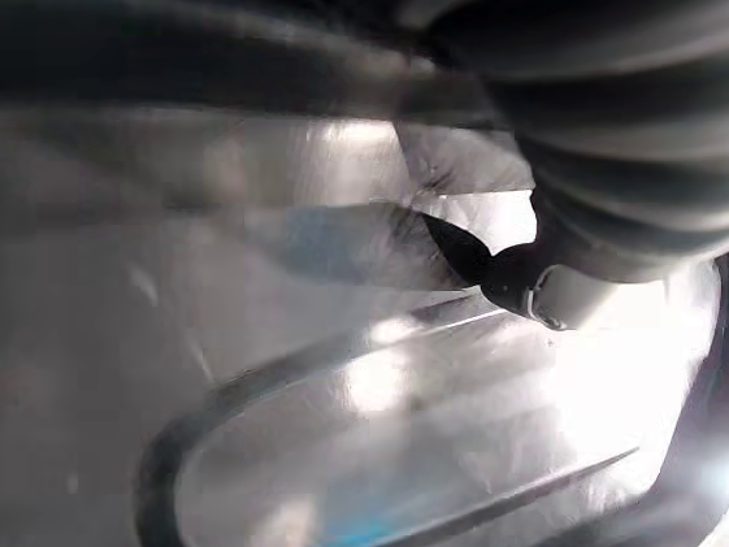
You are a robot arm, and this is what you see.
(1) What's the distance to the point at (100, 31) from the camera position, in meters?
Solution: ~0.071 meters
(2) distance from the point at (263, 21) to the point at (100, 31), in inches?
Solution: ~1.2 inches
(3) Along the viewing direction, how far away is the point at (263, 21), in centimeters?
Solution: ~6.4 centimeters
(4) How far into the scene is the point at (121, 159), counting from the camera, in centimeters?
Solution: ~7.8 centimeters
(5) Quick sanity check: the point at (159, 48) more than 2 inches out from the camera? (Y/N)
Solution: Y
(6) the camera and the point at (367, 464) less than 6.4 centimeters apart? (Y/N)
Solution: N
